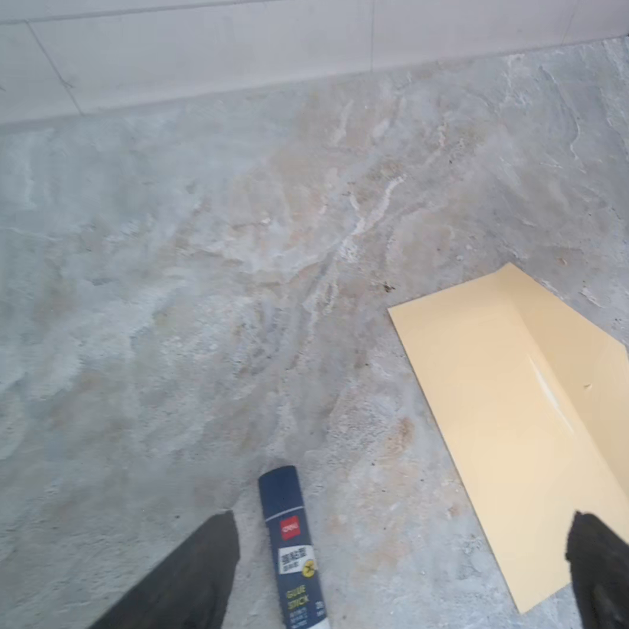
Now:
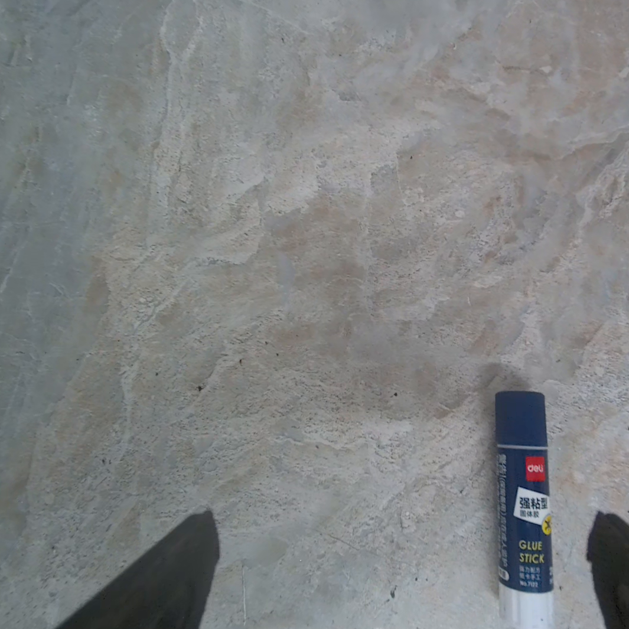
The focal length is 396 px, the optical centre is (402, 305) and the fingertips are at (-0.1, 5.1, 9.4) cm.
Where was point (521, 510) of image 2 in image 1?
[283, 566]
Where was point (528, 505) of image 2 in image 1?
[288, 559]
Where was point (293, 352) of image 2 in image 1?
[71, 519]
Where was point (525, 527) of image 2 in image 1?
[289, 579]
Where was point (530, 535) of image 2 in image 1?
[293, 584]
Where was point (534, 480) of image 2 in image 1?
[291, 537]
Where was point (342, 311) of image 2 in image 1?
[116, 463]
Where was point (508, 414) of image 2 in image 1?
[266, 492]
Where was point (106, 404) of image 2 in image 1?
out of view
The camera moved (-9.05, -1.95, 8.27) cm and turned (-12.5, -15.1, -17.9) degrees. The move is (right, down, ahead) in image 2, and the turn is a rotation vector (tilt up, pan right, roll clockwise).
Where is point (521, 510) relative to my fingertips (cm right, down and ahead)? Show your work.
Match in image 1: (283, 566)
Lens distortion: small
Corrected for the turn = (283, 566) rotated by (12.5, 15.1, 17.9) degrees = (345, 421)
Parallax in x = 345 − 521 = -176 px
Pixels from centre = 345 − 402 = -57 px
Depth = (focal length × move right − pixels from centre × move ahead) / parallax = (396 × (-9.05) − (-57) × 8.27) / (-176) = (-3583.8 − (-471.39)) / (-176) = -3112.41 / (-176) = 17.7 cm
Right of the camera ≈ 5.3 cm
Down from the camera ≈ 8.5 cm
Offset = (right, down, depth) − fingertips = (5.3, 8.5, 17.7) − (-0.1, 5.1, 9.4) = (5.4, 3.4, 8.3) cm
Would closing now pinch that exact spot? no
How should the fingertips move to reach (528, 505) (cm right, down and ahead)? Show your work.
Match in image 1: (288, 559)
Lens distortion: small
Corrected for the turn = (288, 559) rotated by (12.5, 15.1, 17.9) degrees = (351, 417)
Parallax in x = 351 − 528 = -177 px
Pixels from centre = 351 − 402 = -51 px
Depth = (focal length × move right − pixels from centre × move ahead) / parallax = (396 × (-9.05) − (-51) × 8.27) / (-177) = (-3583.8 − (-421.77)) / (-177) = -3162.03 / (-177) = 17.9 cm
Right of the camera ≈ 5.7 cm
Down from the camera ≈ 8.4 cm
Offset = (right, down, depth) − fingertips = (5.7, 8.4, 17.9) − (-0.1, 5.1, 9.4) = (5.8, 3.3, 8.5) cm
Would closing now pinch that exact spot? no
